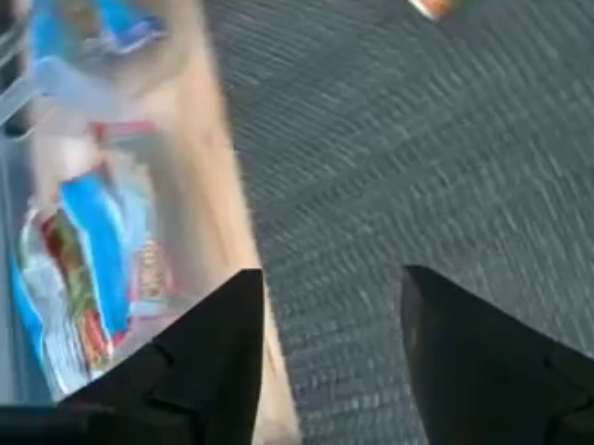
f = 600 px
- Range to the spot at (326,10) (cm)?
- 31.3 cm.
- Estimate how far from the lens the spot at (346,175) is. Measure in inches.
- 11.5 in.
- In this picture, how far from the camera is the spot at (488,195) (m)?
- 0.251 m.
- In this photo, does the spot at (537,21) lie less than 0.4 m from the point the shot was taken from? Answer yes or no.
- Yes.
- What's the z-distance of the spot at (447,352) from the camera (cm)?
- 8.4 cm.
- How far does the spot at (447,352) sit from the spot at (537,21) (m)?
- 0.208 m.
